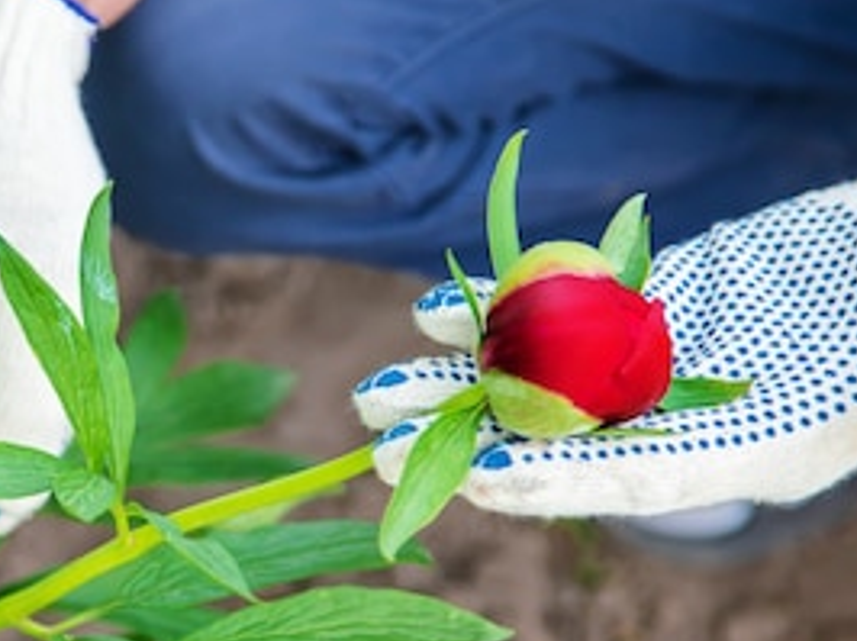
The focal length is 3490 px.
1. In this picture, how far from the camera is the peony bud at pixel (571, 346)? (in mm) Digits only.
881
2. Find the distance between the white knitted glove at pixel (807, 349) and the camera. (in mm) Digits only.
1074
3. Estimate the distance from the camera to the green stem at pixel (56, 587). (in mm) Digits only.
972
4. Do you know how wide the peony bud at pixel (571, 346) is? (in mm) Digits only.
49
